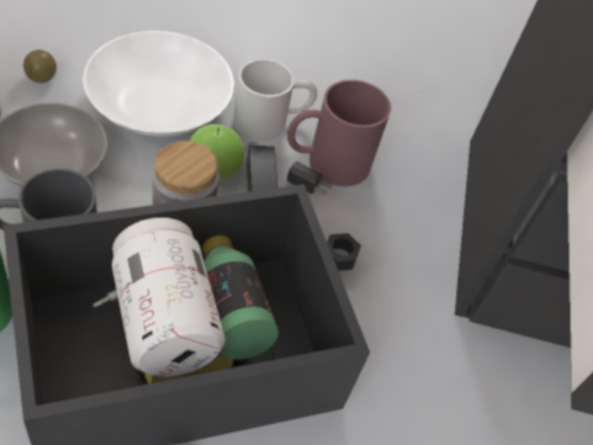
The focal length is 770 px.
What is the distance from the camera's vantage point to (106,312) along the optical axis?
80.3 cm

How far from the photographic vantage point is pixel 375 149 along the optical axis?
3.081ft

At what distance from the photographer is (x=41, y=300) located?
2.624ft

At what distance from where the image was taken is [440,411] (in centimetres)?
79.8

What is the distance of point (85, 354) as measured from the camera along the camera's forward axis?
2.525 ft

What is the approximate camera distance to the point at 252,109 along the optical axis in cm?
95.6

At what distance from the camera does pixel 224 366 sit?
0.74 metres

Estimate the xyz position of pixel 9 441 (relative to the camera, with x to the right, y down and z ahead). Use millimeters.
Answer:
(-270, 206, 705)

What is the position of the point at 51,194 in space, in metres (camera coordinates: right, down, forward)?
(-0.272, -0.032, 0.841)

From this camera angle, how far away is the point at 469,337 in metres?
0.86
